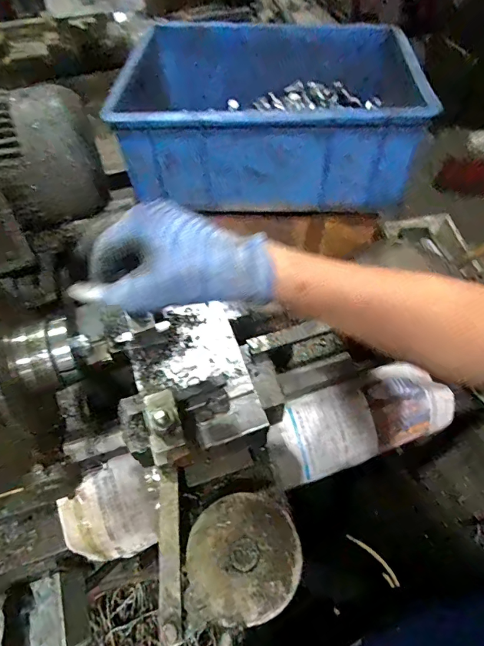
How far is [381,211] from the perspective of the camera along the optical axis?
59.6 centimetres

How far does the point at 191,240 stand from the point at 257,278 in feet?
0.168

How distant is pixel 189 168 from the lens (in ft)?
1.821

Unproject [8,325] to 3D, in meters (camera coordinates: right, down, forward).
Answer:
(-0.345, 0.004, 0.612)

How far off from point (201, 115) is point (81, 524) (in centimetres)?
52.3

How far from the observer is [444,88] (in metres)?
2.365

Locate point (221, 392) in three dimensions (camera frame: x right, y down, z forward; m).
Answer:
(-0.020, 0.069, 0.412)

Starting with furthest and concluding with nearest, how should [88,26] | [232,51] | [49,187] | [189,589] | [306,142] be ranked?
[88,26]
[232,51]
[49,187]
[306,142]
[189,589]

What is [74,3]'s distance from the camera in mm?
1034

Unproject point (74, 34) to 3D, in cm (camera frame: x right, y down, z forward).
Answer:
(-39.3, -67.6, 97.1)

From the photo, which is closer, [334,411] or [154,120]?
[154,120]

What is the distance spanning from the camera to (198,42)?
0.662 m

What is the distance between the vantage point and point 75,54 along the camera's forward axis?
101.5 cm

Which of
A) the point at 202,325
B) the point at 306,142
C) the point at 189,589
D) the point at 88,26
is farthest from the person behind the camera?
the point at 88,26

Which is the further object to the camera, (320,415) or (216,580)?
(320,415)

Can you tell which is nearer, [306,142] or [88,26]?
[306,142]

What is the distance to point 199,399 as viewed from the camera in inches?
15.84

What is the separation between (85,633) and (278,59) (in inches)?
52.18

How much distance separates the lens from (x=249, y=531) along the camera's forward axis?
37.0 centimetres

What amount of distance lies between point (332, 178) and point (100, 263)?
1.202ft

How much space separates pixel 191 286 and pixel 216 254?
0.090 ft

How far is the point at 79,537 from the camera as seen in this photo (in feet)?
1.741

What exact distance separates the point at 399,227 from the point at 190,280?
0.639 metres
